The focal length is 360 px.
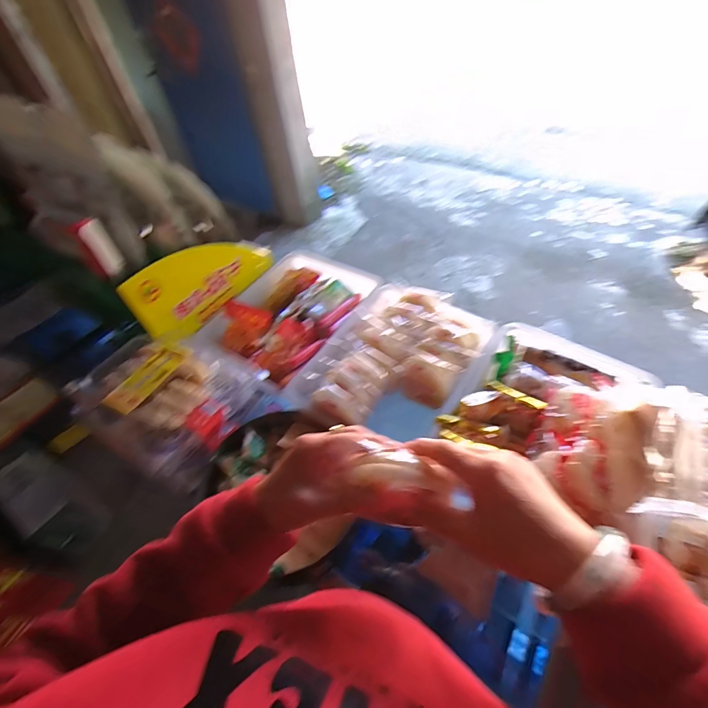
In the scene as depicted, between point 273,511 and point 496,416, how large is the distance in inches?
13.92

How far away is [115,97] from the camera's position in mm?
1540

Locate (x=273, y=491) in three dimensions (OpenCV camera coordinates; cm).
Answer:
(-6.4, 11.0, 28.7)

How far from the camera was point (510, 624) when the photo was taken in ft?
2.038

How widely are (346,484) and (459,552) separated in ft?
0.876

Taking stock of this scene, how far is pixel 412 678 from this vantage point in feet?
0.759

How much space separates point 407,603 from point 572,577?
0.539 meters

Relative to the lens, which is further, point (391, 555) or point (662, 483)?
point (391, 555)

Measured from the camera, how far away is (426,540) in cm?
47.9

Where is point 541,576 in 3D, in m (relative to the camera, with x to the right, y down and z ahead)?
(0.113, 0.135, 0.217)

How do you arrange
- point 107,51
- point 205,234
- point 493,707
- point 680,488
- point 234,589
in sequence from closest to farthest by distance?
point 493,707
point 234,589
point 680,488
point 205,234
point 107,51

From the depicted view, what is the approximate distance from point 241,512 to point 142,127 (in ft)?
6.146

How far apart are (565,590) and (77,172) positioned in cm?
82.9

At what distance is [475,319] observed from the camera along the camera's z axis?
2.164 feet

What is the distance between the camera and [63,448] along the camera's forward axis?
1.392 metres

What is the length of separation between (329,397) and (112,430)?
352 millimetres

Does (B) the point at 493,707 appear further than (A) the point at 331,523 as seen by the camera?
No

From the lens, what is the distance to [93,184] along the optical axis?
0.607 m

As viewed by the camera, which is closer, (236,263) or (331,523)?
(331,523)

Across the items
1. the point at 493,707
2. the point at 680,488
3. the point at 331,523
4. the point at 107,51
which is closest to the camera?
the point at 493,707

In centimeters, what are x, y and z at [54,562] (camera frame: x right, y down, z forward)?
(-96.5, 66.9, 115.4)

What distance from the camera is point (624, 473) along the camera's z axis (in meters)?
0.384

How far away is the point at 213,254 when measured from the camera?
0.696 metres
